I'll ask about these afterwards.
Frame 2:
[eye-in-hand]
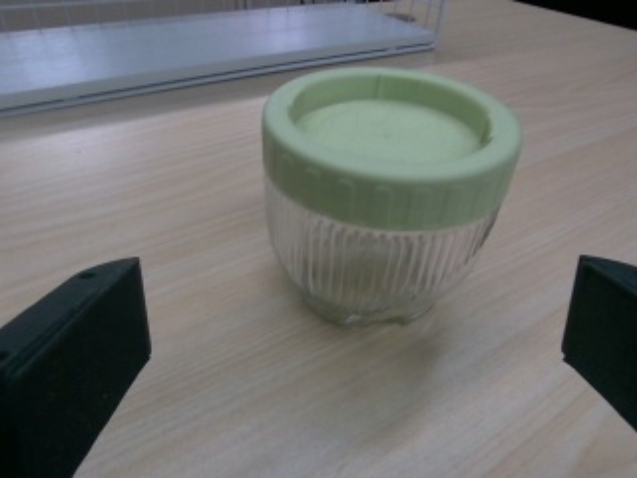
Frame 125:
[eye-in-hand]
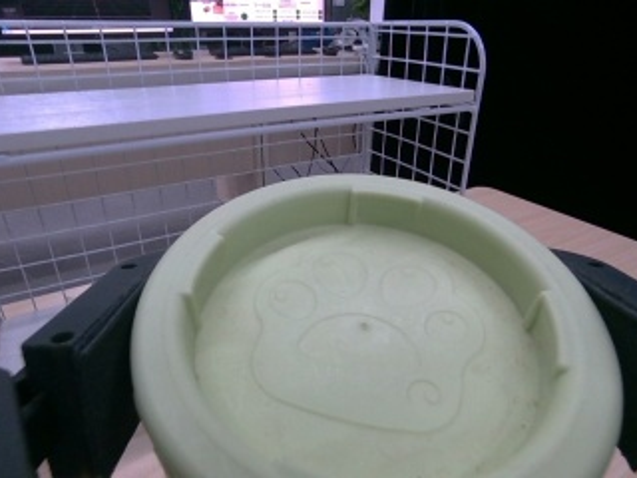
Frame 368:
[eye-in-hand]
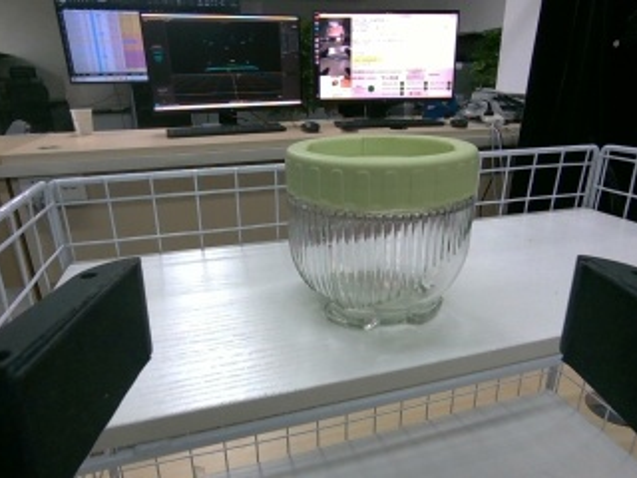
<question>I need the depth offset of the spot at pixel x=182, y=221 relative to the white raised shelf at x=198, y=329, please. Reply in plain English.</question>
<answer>How much farther the spot at pixel x=182, y=221 is than the white raised shelf at x=198, y=329 from the camera: 125.2 cm.</answer>
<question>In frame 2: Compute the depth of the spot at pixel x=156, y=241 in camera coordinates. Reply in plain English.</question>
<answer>The range from the camera to the spot at pixel x=156, y=241 is 19.1 cm.</answer>
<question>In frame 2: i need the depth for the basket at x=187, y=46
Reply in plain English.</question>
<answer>The basket at x=187, y=46 is at a depth of 37.6 cm.</answer>
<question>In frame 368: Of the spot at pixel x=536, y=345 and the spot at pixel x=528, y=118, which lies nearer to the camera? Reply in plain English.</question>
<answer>Looking at the spot at pixel x=536, y=345 and the spot at pixel x=528, y=118, what sits nearer the lens is the spot at pixel x=536, y=345.</answer>
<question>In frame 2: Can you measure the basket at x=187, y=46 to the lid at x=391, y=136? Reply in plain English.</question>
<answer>The distance of the basket at x=187, y=46 from the lid at x=391, y=136 is about 30.3 cm.</answer>
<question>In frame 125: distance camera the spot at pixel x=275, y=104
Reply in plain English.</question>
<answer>Relative to the camera, the spot at pixel x=275, y=104 sits at a depth of 28.7 cm.</answer>
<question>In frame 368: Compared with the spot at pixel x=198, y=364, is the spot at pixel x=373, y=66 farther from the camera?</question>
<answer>Yes</answer>
